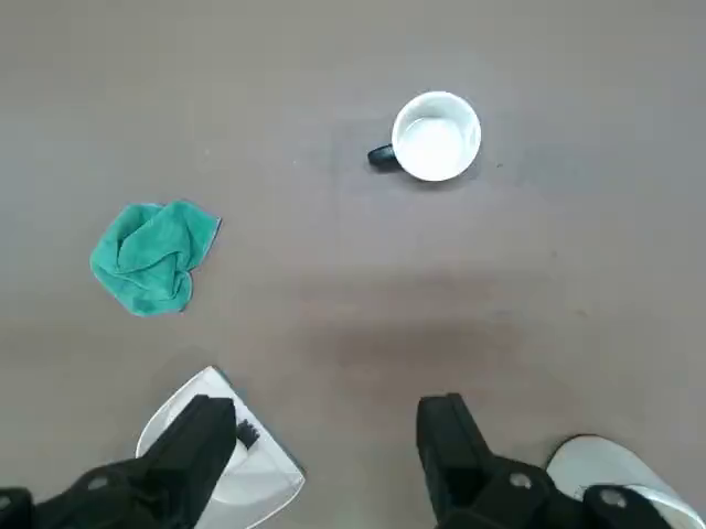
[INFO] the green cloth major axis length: 16.0 centimeters.
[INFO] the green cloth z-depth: 54.2 centimeters.
